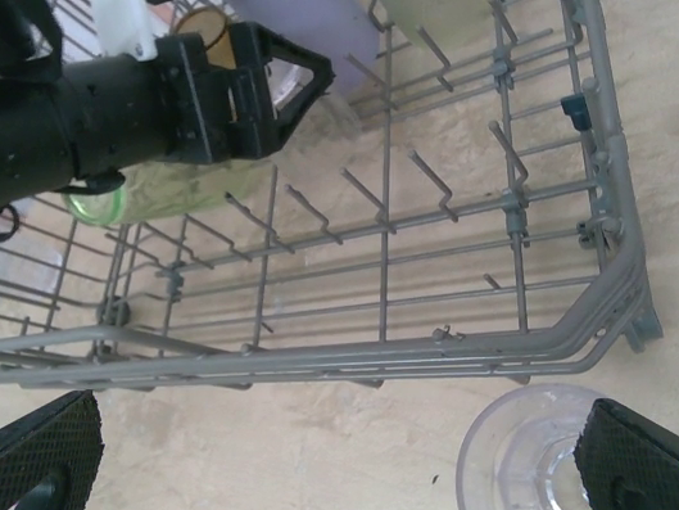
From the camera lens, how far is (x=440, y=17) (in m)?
0.344

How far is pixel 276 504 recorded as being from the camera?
1.193 ft

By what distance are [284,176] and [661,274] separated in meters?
0.317

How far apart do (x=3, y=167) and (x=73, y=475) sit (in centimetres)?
17.8

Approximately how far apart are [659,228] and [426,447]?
0.190m

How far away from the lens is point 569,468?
0.274 metres

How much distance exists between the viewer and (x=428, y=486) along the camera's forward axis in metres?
0.310

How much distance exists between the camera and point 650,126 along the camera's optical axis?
0.313 m

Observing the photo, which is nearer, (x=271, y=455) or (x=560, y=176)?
(x=560, y=176)

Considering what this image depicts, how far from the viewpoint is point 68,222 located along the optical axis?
689mm

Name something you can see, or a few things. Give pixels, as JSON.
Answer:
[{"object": "clear cup", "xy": [544, 478]}]

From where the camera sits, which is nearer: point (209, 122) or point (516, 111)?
point (209, 122)

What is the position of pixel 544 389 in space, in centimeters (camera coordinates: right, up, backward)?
(11.5, -7.6, -28.4)

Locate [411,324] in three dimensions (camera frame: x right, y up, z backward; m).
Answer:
(0.050, -0.048, -0.355)

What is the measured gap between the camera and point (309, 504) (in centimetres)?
34.9

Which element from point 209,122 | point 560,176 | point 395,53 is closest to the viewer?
point 209,122

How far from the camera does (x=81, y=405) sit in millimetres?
89

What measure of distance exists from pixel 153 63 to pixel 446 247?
0.723ft
